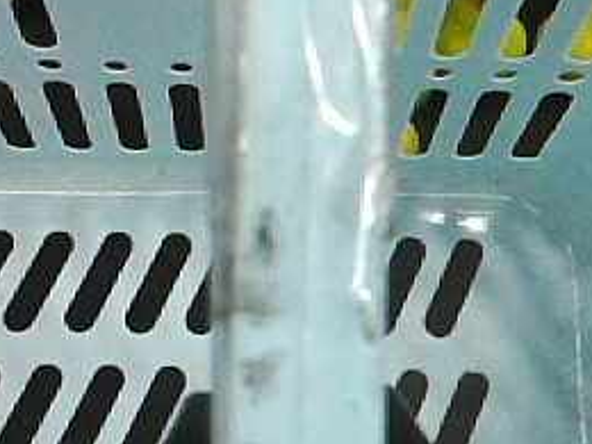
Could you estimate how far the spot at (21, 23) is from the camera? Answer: Close to 27.0 cm.
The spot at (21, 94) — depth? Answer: Roughly 29.3 cm from the viewpoint.
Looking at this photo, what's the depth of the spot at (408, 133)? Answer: The depth is 32.3 cm.
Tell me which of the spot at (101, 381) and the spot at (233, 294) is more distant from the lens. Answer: The spot at (101, 381) is more distant.
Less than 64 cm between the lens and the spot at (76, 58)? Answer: Yes
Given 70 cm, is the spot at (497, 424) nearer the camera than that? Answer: Yes
